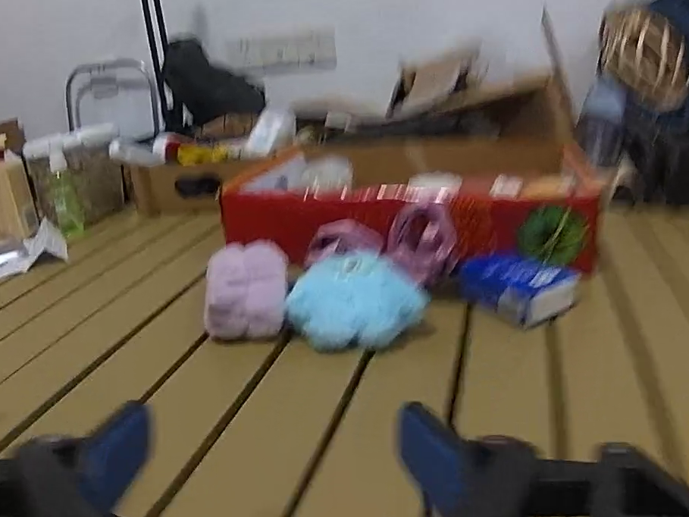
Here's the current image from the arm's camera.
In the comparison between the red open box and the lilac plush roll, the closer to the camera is the lilac plush roll.
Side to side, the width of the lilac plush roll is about 5.7 centimetres.
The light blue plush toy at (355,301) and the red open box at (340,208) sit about 12.0 centimetres from each other.
